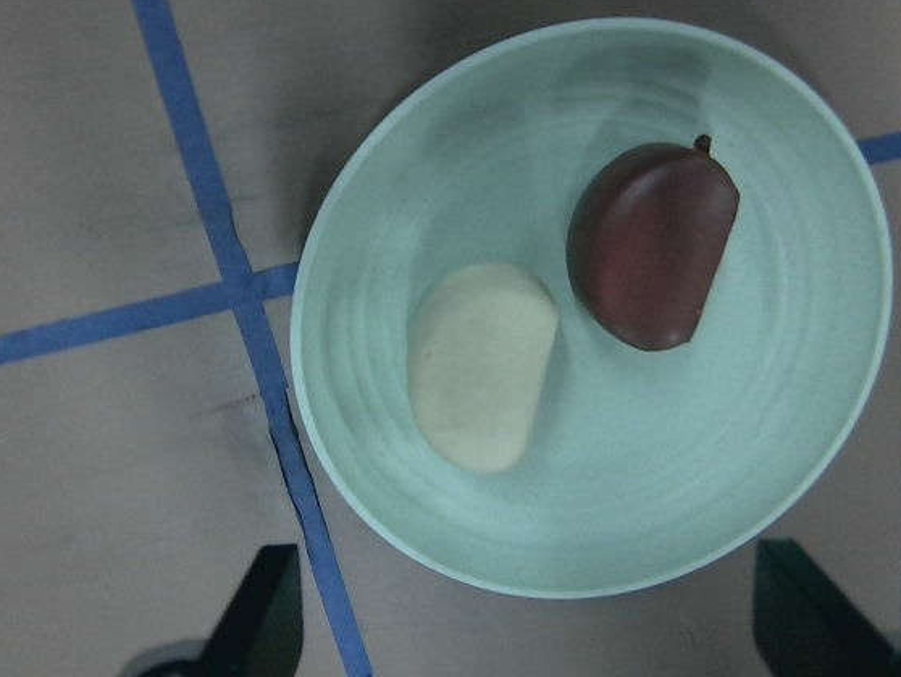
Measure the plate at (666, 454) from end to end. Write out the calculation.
Actual size ≈ 19.6 cm
Edges: (293, 307), (888, 307)
Size in the image = 888 - 293 = 595 px
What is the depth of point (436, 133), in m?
0.229
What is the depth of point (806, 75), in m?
0.249
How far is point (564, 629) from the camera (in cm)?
31.1
